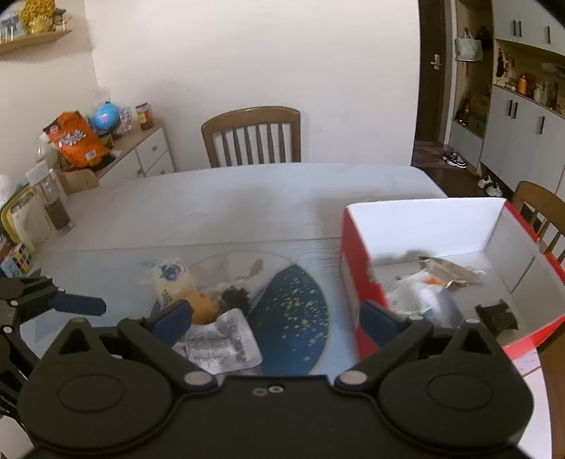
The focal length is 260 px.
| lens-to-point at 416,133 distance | 2.556 m |
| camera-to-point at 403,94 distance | 1.025 m |
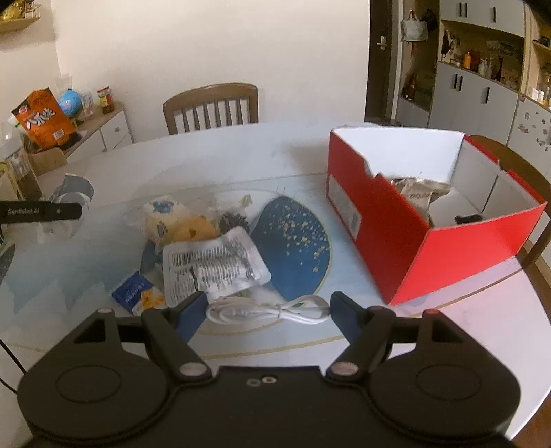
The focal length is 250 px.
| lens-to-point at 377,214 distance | 0.244 m |
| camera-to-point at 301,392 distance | 0.048 m |
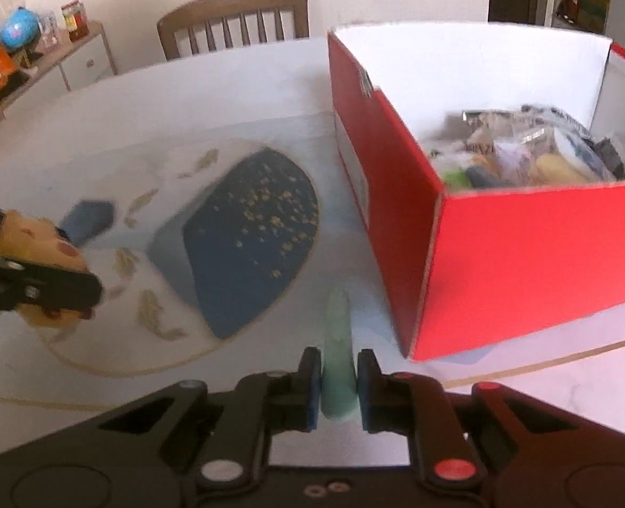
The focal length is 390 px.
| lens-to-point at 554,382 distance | 0.173 m |
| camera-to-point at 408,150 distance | 0.135 m |
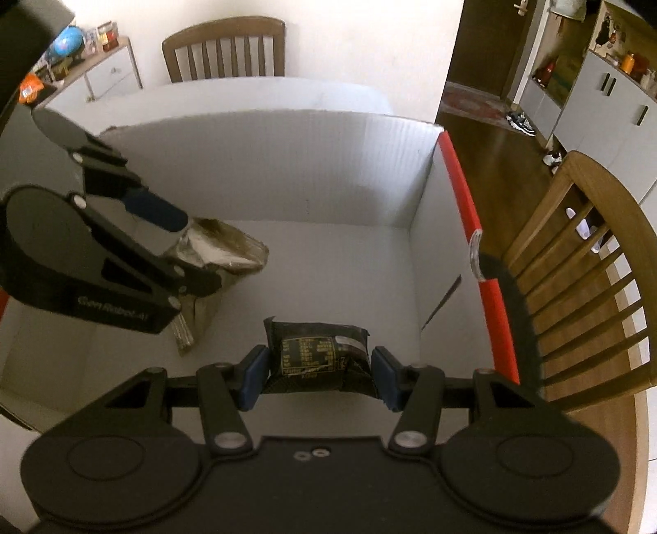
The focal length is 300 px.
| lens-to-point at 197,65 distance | 0.885 m |
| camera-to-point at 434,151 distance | 0.195 m |
